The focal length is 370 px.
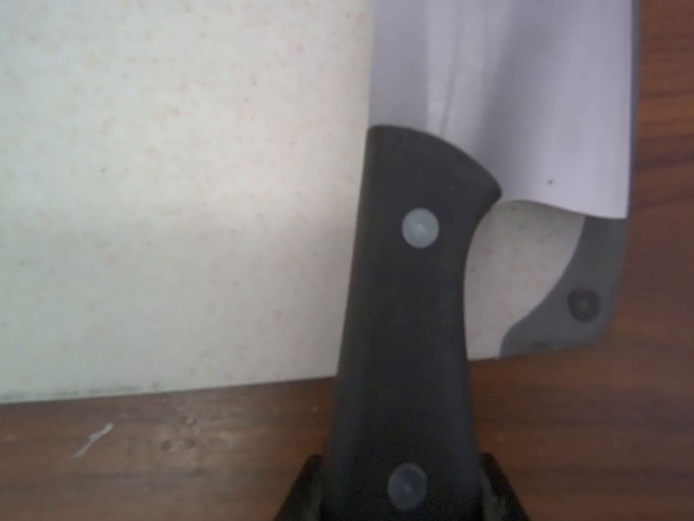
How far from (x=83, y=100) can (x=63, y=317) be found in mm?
52

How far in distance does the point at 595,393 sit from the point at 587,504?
28 millimetres

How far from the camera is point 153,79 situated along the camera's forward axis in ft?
0.333

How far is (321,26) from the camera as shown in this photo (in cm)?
10.1

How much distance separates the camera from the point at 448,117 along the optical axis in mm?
94

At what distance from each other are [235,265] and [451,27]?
8.2cm

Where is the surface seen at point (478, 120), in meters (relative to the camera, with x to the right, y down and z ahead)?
(0.035, -0.034, 0.094)

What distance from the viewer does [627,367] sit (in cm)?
9.7

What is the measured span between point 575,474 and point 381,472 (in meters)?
0.065

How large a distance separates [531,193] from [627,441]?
0.227ft

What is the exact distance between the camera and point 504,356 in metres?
0.097

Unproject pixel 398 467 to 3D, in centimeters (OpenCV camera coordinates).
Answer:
(1.0, 3.6, 6.8)

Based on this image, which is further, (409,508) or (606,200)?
(606,200)

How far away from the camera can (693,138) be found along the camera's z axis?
0.323 ft

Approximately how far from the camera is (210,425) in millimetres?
100

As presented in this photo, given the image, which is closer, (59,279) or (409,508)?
(409,508)

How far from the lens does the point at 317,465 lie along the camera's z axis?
8.9cm

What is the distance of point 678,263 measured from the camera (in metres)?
0.097

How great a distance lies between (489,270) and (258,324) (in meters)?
0.063

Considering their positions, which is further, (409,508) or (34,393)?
(34,393)

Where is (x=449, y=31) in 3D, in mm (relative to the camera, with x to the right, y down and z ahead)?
(28, -57, 95)
